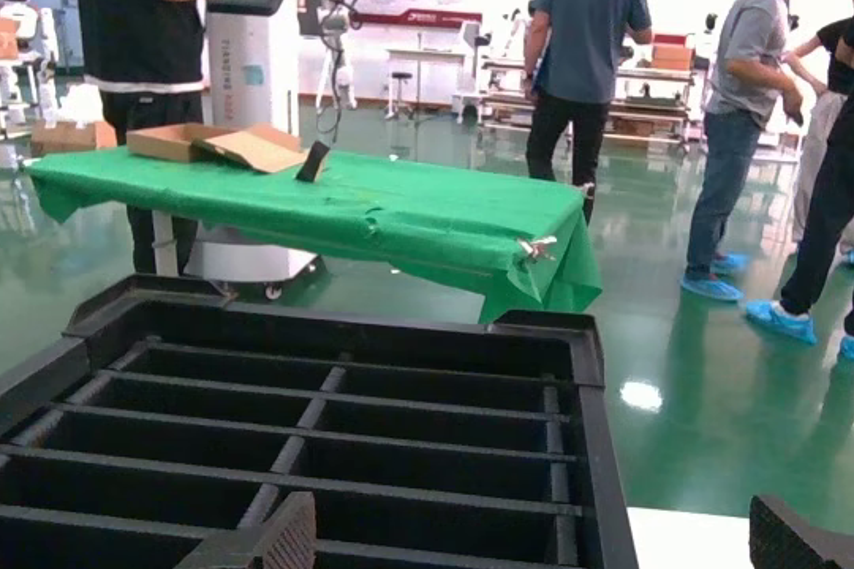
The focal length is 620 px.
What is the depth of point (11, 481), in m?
0.295
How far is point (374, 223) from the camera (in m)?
1.146
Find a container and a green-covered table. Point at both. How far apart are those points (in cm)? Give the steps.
Container: pixel (369, 413), depth ≈ 33.8 cm
Green-covered table: pixel (339, 211), depth ≈ 119.4 cm
Difference in the image plane ≈ 27.3 cm
Depth difference = 119.4 − 33.8 = 85.6 cm
Straight-line distance = √(difference in the image plane² + depth difference²) = √(27.3² + 85.6²) = 89.8 cm
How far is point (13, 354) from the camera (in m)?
1.973
